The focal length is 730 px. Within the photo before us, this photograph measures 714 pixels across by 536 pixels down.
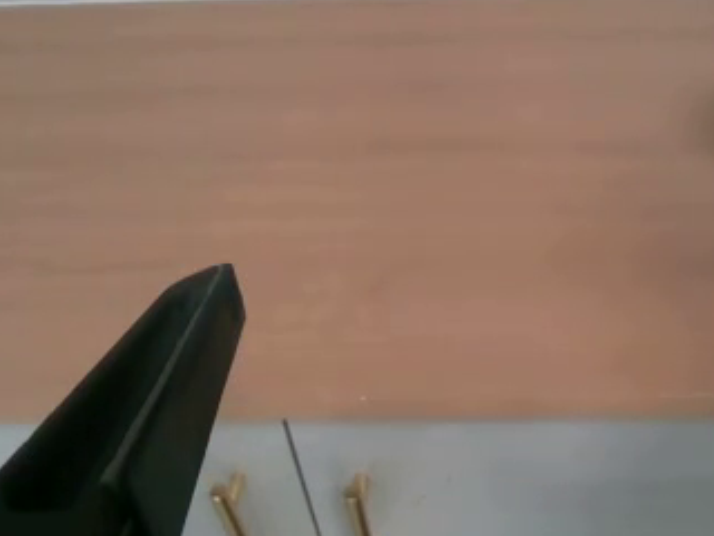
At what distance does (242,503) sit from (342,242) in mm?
175

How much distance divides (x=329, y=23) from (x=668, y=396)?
556 millimetres

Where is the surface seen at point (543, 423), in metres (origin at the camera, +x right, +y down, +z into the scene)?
(0.095, 0.079, 0.355)

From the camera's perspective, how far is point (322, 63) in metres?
0.69

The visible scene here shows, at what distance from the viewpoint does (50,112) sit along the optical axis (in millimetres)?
665

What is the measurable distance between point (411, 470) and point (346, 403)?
6.2 cm

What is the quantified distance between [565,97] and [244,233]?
29.7 centimetres

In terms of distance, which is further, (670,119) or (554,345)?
(670,119)

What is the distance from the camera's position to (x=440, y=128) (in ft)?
1.90

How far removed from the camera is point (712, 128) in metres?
0.54

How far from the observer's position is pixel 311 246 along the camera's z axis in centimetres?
47.9

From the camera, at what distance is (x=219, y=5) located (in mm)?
832

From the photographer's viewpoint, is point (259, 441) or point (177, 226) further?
point (177, 226)

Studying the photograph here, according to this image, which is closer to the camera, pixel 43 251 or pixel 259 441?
pixel 259 441

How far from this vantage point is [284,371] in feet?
1.30

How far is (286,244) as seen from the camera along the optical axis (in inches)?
19.05

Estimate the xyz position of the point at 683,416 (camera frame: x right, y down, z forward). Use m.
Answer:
(0.167, 0.075, 0.347)

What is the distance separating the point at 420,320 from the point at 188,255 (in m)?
0.17

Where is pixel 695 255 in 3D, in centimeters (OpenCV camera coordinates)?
(21.2, -0.9, 43.0)

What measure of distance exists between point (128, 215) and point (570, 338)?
0.32 meters

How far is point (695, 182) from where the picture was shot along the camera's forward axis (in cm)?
48.8
